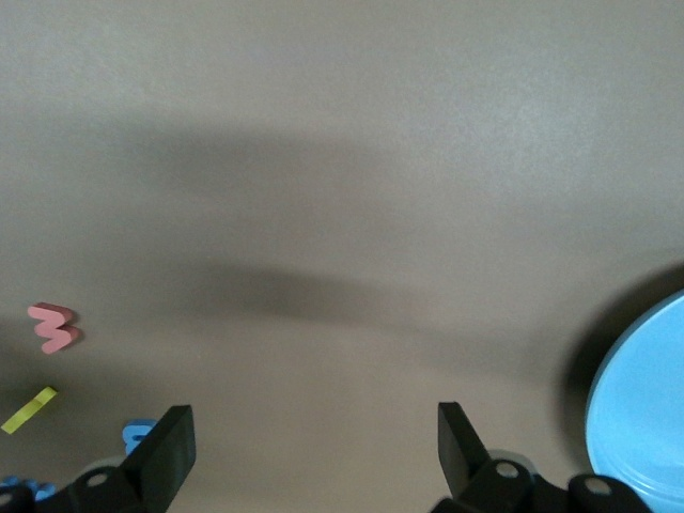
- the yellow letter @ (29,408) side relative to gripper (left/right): Left.
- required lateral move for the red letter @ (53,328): Left.
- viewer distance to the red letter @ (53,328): 280 mm.
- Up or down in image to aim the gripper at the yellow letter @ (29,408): Down.
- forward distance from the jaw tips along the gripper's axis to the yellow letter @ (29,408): 123 mm.
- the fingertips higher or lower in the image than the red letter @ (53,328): Lower.
